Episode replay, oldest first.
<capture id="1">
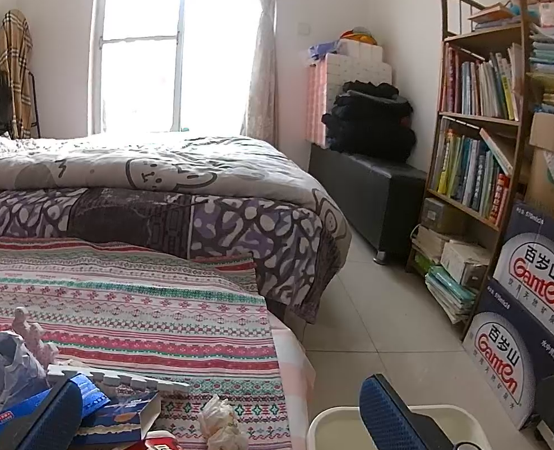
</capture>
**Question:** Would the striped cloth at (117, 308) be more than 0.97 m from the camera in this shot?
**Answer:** No

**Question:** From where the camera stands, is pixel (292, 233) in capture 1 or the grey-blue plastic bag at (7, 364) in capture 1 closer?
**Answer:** grey-blue plastic bag at (7, 364) in capture 1

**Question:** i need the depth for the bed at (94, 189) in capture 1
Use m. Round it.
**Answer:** 0.73

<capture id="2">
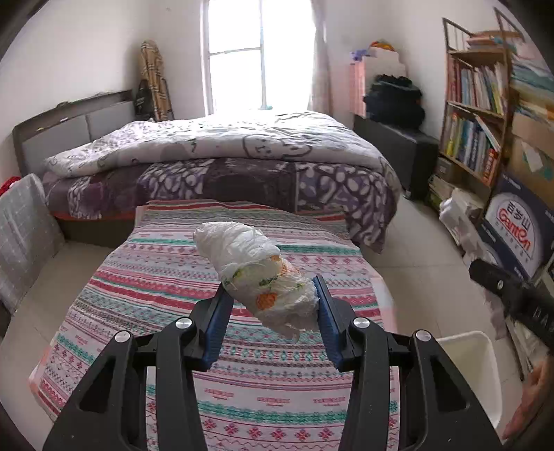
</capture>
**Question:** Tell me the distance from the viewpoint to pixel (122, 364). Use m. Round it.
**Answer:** 0.05

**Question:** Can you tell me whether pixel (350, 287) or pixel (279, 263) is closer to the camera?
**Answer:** pixel (279, 263)

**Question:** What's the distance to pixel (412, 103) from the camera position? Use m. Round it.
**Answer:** 1.31

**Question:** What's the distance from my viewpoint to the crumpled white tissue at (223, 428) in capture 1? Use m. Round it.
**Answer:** 0.25

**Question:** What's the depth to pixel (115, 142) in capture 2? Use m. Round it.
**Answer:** 1.17

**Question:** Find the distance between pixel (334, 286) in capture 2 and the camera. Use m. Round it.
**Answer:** 0.36

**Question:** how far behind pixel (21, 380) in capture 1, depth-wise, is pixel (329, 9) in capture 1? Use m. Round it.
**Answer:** 2.15

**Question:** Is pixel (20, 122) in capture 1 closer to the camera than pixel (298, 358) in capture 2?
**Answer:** No

